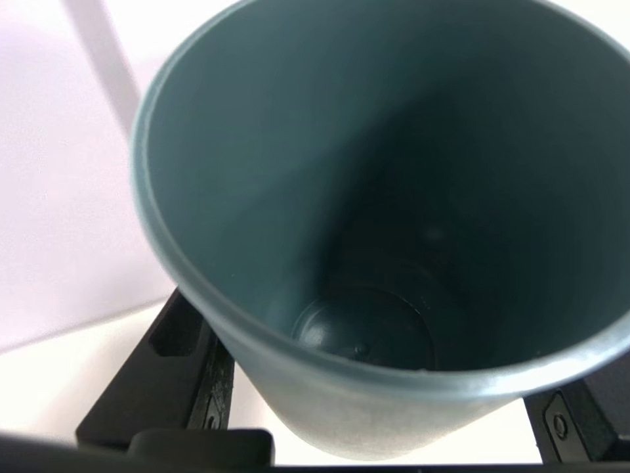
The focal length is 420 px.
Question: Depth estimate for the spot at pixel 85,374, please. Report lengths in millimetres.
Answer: 277

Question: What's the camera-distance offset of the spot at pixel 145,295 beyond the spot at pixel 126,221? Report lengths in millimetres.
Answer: 46

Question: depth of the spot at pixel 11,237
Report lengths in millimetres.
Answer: 243

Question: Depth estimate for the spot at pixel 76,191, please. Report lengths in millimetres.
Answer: 235

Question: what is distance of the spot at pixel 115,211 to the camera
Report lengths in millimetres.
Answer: 249

